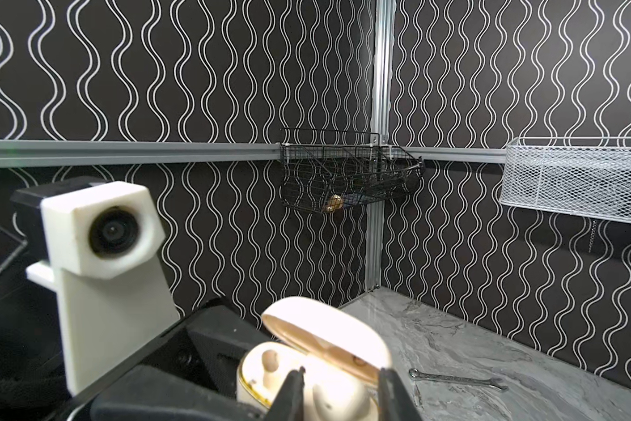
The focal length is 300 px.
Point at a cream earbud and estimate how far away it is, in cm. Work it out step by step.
Location: (340, 394)
Opposite edges: (318, 415), (364, 386)
Size in the image = √((364 − 318)² + (415 − 386)²) = 54 px
Actual size ≈ 1.6 cm
Depth = focal length × actual size ÷ size in the image = 300 × 1.6 ÷ 54 = 8.9 cm
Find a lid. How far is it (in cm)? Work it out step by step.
Location: (310, 325)
Opposite edges: (270, 305), (391, 365)
Size in the image = √((391 − 270)² + (365 − 305)²) = 135 px
Actual size ≈ 5.2 cm
Depth = focal length × actual size ÷ size in the image = 300 × 5.2 ÷ 135 = 11.6 cm
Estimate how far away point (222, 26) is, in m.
0.524
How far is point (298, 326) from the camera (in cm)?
11.2
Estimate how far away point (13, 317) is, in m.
0.157
